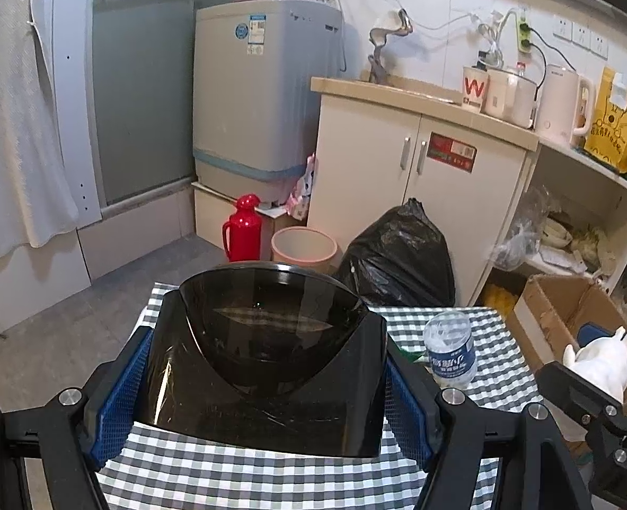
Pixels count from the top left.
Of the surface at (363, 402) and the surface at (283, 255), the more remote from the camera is the surface at (283, 255).
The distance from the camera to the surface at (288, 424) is 75 mm.
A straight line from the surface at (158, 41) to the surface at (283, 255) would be 963 mm long.
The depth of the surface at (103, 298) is 1081 mm.
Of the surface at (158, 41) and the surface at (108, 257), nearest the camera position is the surface at (158, 41).
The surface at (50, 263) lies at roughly 912 mm from the camera.
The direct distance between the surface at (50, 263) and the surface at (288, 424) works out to 1261 mm.
